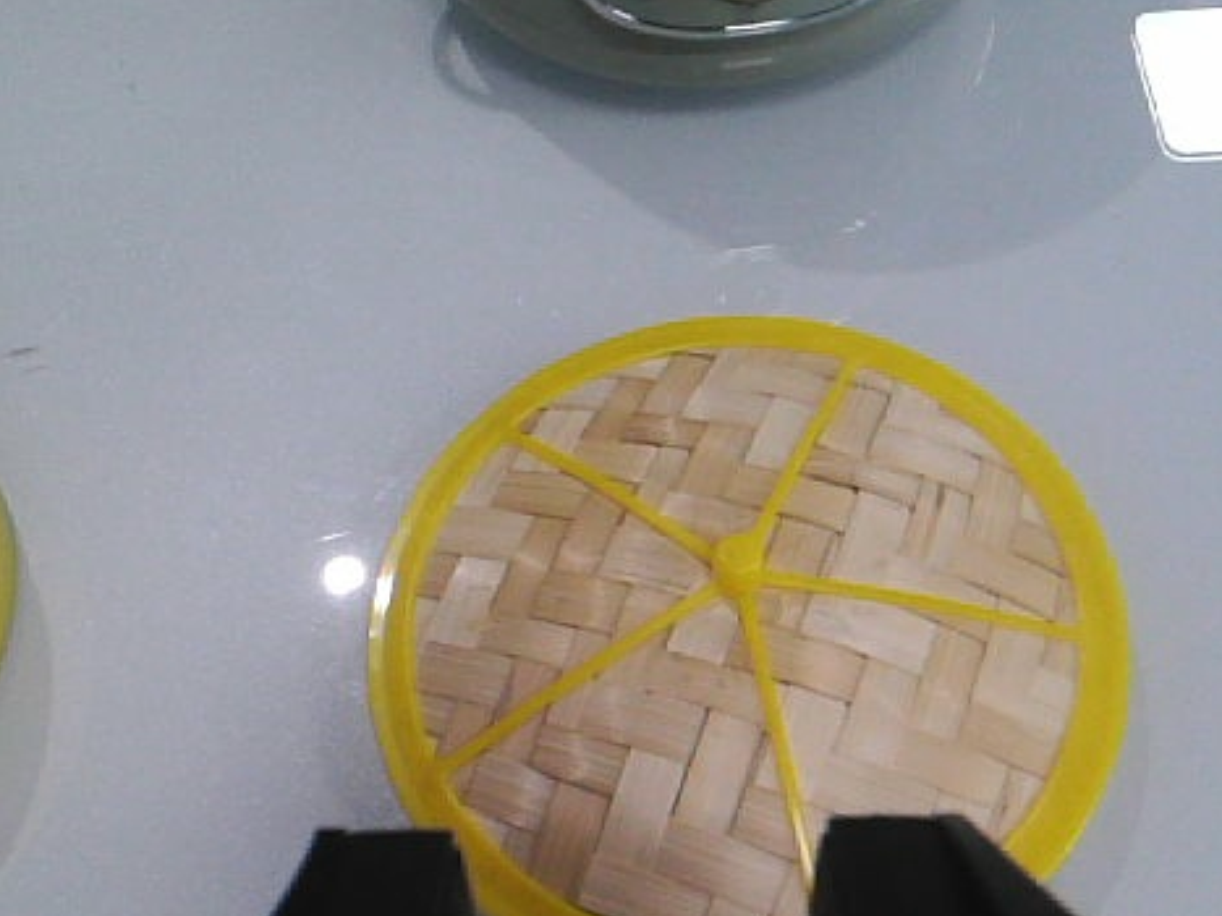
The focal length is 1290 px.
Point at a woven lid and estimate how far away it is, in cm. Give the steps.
Location: (744, 584)
Opposite edges: (427, 821), (1063, 473)
Span in pixels = sqrt((1063 - 427)^2 + (821 - 473)^2) = 725 px
Actual span ≈ 21.7 cm
Depth = focal length * actual span / span in pixels = 1290 * 21.7 / 725 = 38.6 cm
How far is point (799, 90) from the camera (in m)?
0.51
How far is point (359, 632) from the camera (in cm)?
40.6
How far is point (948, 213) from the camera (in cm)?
47.5
